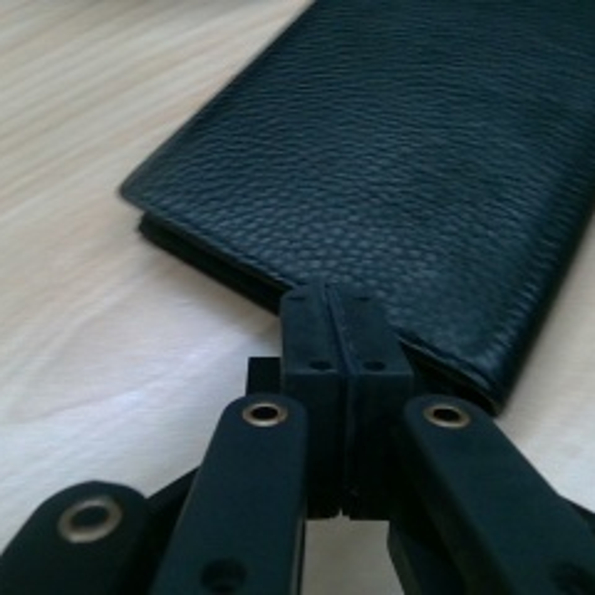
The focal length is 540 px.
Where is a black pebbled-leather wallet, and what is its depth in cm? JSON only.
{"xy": [387, 167], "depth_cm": 13.5}
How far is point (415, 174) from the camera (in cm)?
13.2
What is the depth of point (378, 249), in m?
0.108
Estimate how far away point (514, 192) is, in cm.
13.2
